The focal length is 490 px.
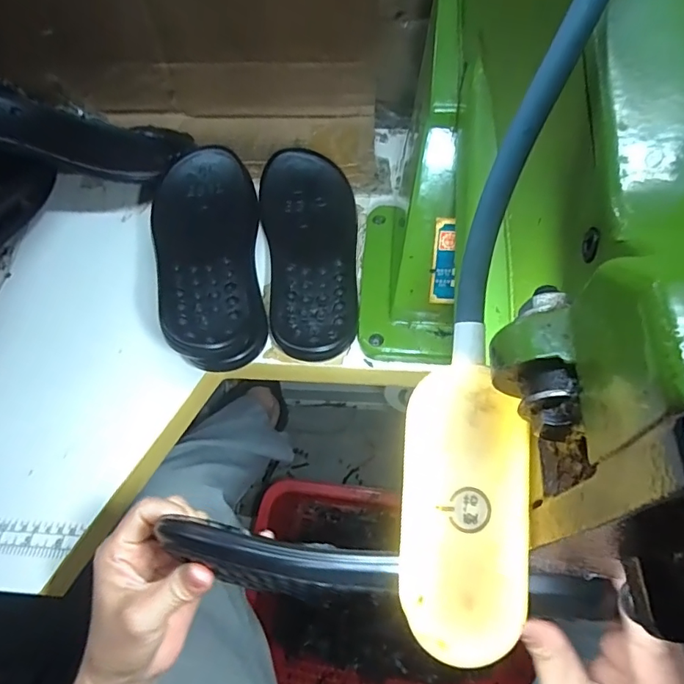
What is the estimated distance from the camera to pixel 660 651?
22.7cm

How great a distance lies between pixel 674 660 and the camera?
226mm

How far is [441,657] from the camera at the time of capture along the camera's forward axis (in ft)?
0.414

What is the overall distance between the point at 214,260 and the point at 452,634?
1.389ft

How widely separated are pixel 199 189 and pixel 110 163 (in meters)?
0.108

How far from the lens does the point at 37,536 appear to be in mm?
401

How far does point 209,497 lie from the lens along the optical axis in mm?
552

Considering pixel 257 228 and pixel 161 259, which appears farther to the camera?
pixel 257 228

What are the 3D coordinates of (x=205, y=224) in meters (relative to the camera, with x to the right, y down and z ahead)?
(-0.144, -0.124, 0.519)

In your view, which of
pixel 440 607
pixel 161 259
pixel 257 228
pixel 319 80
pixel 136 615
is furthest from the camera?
pixel 319 80

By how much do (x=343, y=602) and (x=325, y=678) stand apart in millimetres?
131

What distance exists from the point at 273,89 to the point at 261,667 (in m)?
0.658

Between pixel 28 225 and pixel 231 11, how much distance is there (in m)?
0.332

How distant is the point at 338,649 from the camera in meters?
0.986

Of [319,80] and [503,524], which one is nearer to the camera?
[503,524]

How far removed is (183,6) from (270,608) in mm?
1014

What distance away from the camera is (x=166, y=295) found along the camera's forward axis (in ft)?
1.472

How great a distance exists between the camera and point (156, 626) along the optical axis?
29.2cm

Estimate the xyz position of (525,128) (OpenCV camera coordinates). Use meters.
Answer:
(0.049, -0.057, 0.131)

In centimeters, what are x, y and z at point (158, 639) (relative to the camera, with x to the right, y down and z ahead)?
(-11.2, 18.3, 30.3)

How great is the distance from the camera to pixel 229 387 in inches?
40.57

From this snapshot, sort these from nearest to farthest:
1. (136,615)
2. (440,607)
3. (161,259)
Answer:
(440,607), (136,615), (161,259)
